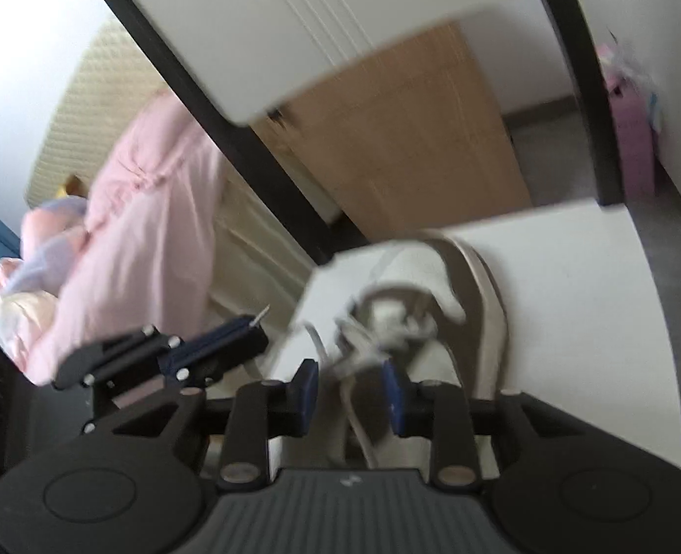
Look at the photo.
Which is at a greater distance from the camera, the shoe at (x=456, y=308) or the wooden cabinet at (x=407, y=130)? The wooden cabinet.
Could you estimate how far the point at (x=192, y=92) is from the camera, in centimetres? 30.4cm.
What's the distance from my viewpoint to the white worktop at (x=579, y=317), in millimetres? 214mm.
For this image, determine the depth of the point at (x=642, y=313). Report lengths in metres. 0.182m.
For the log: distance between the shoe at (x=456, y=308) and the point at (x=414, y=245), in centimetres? 7.3cm.
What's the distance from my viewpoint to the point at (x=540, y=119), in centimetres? 95.0cm.
